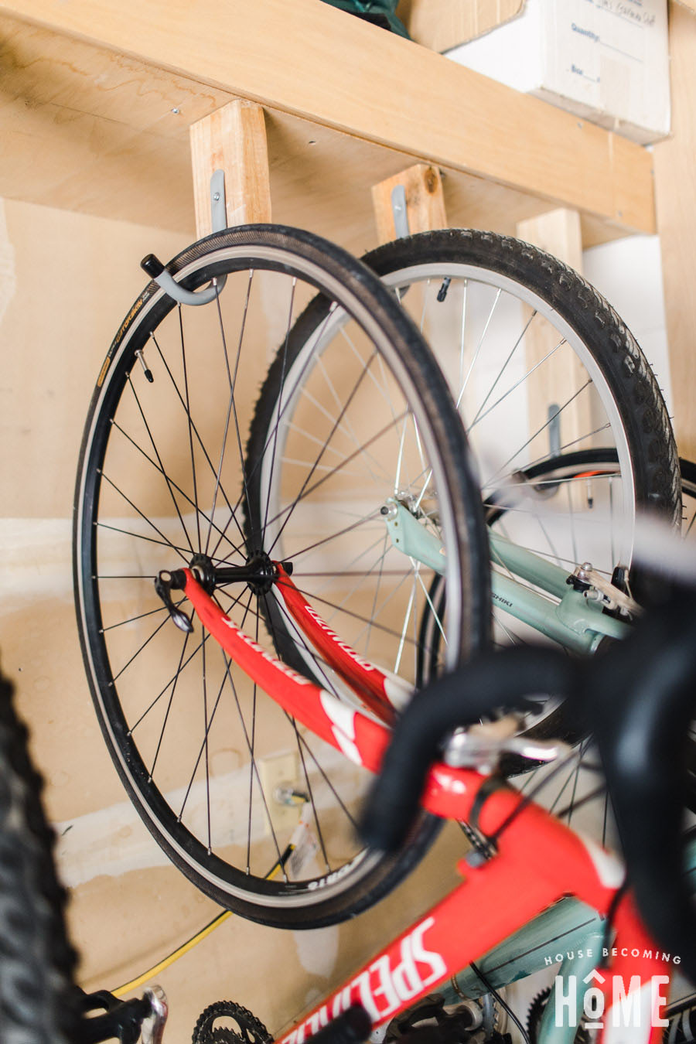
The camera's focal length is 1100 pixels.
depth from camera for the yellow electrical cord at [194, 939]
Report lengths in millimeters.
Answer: 1161 millimeters.
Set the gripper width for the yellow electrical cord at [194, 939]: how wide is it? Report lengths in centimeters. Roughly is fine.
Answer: 1 centimeter.
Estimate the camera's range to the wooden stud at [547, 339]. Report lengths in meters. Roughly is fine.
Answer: 1.40 meters.
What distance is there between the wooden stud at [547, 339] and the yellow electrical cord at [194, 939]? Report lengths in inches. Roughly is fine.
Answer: 32 inches.
